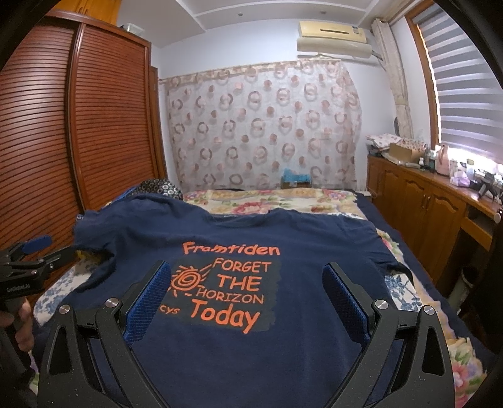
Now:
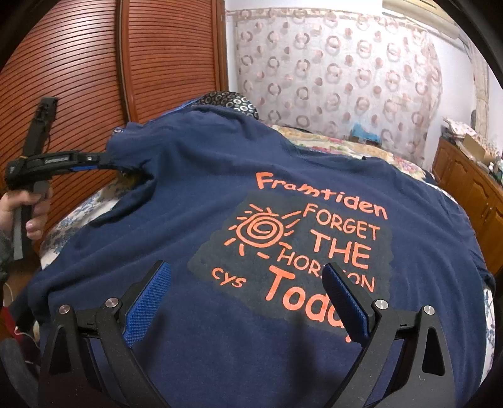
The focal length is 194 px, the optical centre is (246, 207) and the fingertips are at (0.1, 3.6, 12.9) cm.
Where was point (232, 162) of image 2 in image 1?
[166, 238]
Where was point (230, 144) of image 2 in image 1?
[163, 224]
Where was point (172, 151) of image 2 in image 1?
[124, 234]
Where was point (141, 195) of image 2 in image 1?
[107, 268]
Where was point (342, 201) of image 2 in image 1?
[243, 251]
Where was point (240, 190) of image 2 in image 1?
[172, 257]
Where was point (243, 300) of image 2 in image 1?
[178, 319]
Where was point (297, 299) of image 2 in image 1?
[209, 314]
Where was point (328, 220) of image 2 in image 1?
[231, 266]
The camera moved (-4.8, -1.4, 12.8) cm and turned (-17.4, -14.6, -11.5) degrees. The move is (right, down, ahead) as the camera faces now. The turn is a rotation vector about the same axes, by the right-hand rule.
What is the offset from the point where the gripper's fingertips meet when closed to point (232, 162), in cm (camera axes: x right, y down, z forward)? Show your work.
Same point in image 1: (166, 238)
Lens distortion: too large to triangulate
Depth by eye ≈ 30.7 cm
Right of the camera ≈ -2.1 cm
Down from the camera ≈ -7.4 cm
Offset = (right, down, depth) − fingertips = (-2.1, -7.4, 30.7) − (0.1, 3.6, 12.9) = (-2.2, -11.0, 17.8) cm
Would the fingertips close on that exact spot? no
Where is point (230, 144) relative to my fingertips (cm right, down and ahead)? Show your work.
Same point in image 1: (163, 224)
Lens distortion: too large to triangulate
Depth by eye ≈ 33.9 cm
Right of the camera ≈ -2.7 cm
Down from the camera ≈ -11.5 cm
Offset = (right, down, depth) − fingertips = (-2.7, -11.5, 33.9) − (0.1, 3.6, 12.9) = (-2.8, -15.1, 21.0) cm
Would the fingertips close on that exact spot? no
